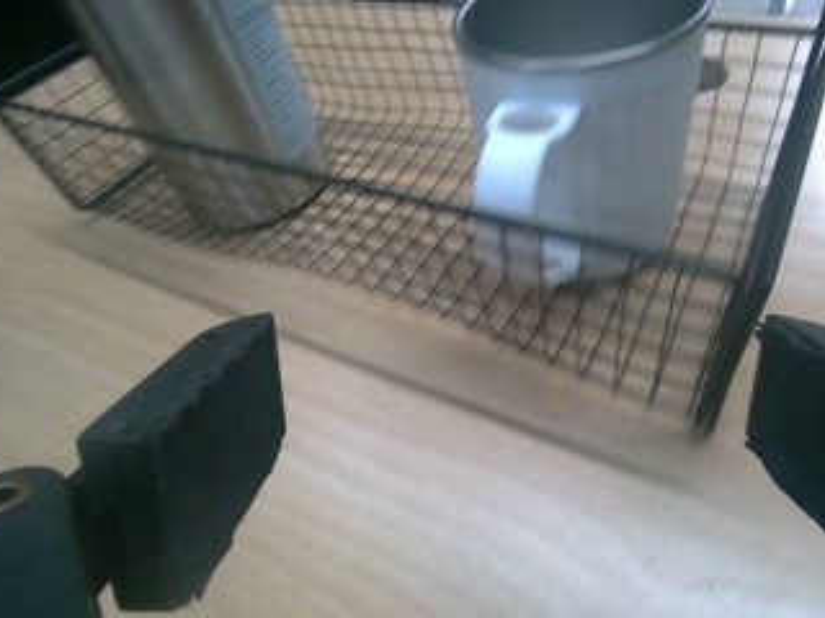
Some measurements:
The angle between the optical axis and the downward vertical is 43 degrees.
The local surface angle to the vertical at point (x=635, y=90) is 1 degree.
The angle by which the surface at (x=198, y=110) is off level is 90 degrees.
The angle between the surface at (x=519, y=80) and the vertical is 6 degrees.
